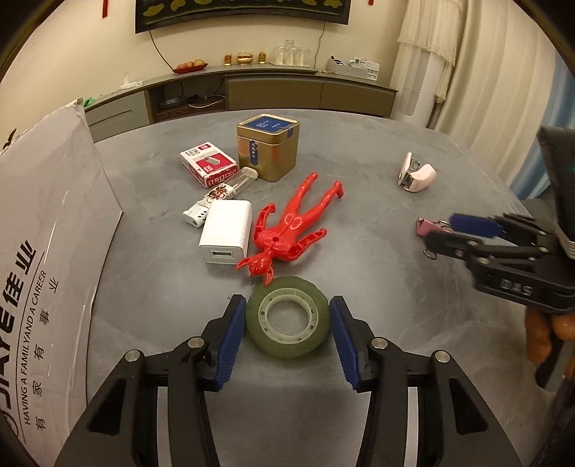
Q1. Find out if pixel 289,56 is farther than 2000 mm from the camera
A1. Nope

Q2. Say whether pixel 405,305 sits closer to the lens than pixel 121,206 does.
A2. Yep

Q3. Okay, pixel 277,91 versus pixel 364,179: which one's closer to the camera?
A3. Pixel 364,179

Q4. please estimate depth for pixel 399,253
A4. Approximately 163 mm

Q5. Quick one: depth of pixel 294,384?
A5. Approximately 100 mm

Q6. distance pixel 364,179 and pixel 399,253
A6. Approximately 101 mm

Q7. Estimate the distance that separates pixel 294,384 and pixel 121,206.
A7. Approximately 215 mm

